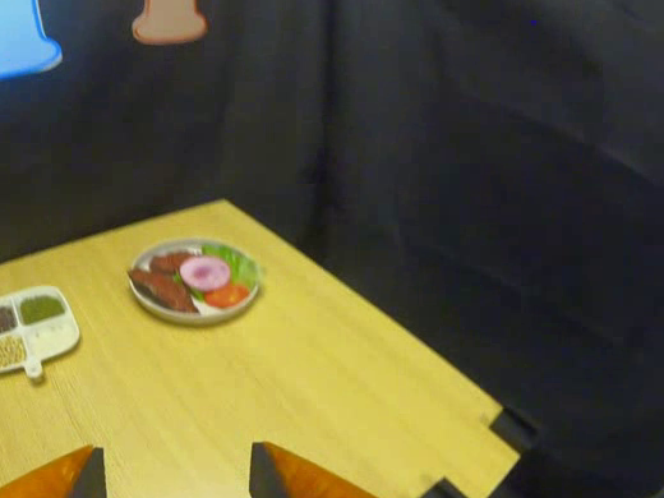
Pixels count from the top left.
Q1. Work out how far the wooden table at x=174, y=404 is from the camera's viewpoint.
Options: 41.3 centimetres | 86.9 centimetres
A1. 41.3 centimetres

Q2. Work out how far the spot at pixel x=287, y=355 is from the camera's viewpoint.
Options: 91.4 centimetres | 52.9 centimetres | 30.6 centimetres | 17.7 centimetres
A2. 52.9 centimetres

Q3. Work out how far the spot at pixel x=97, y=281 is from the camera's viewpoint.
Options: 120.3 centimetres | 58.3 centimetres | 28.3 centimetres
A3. 58.3 centimetres

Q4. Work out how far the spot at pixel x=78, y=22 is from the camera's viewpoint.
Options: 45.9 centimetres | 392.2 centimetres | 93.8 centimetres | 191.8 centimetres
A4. 45.9 centimetres

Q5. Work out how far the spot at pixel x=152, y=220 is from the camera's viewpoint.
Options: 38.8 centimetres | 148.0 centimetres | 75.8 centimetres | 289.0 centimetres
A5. 75.8 centimetres

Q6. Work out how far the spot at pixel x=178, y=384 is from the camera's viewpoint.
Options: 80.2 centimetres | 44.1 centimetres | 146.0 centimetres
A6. 44.1 centimetres

